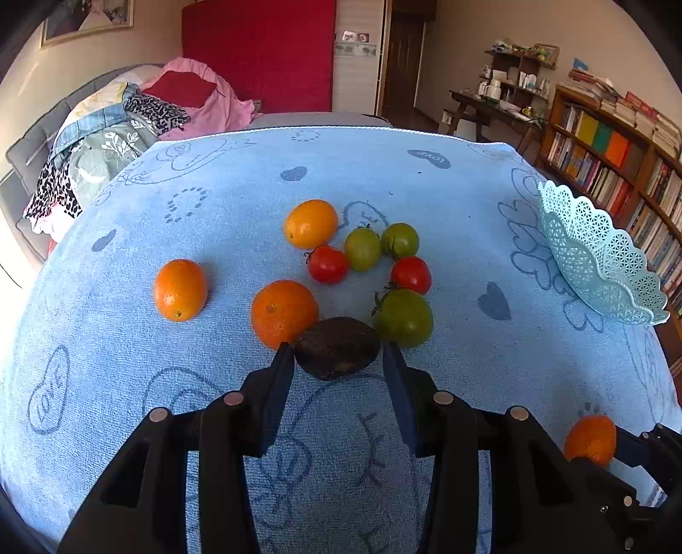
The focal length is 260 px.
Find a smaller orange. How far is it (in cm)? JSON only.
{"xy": [181, 287], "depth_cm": 13.8}
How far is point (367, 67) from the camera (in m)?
2.39
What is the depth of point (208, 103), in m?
1.17
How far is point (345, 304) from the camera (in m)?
0.17
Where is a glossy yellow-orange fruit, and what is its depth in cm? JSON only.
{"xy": [311, 226], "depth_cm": 18.8}
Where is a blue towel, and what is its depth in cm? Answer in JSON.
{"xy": [420, 180], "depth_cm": 30.0}
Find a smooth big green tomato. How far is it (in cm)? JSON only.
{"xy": [403, 318], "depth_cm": 13.7}
